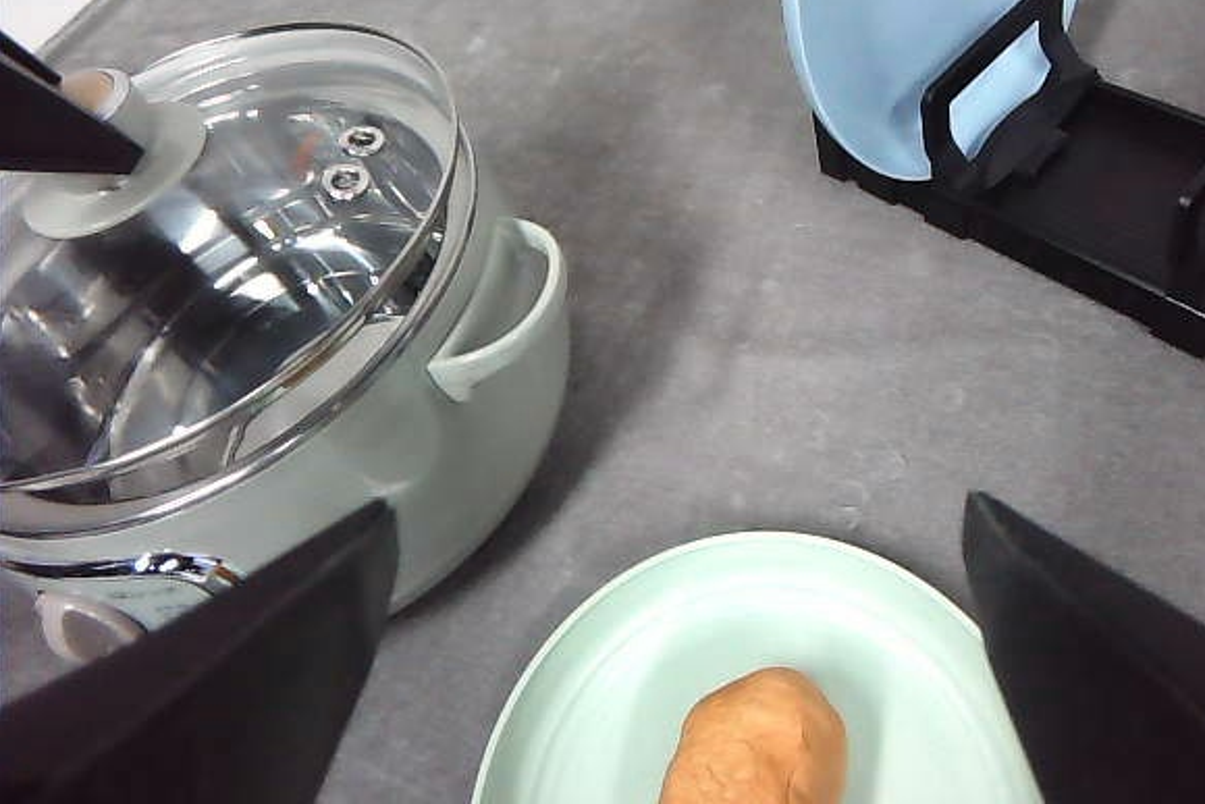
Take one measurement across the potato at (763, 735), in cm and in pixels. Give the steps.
True size ≈ 5.3 cm
Endpoints: (682, 735), (844, 735)
Apparent size = 844 - 682 = 162 px
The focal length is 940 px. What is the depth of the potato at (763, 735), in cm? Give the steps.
Distance = focal length · true size / apparent size = 940 · 5.3 / 162 = 30.8 cm
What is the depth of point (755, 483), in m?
0.412
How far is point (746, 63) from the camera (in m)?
0.594
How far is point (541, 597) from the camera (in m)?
0.401
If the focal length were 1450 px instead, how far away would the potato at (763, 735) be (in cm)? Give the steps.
Distance = focal length · true size / apparent size = 1450 · 5.3 / 162 = 47.4 cm
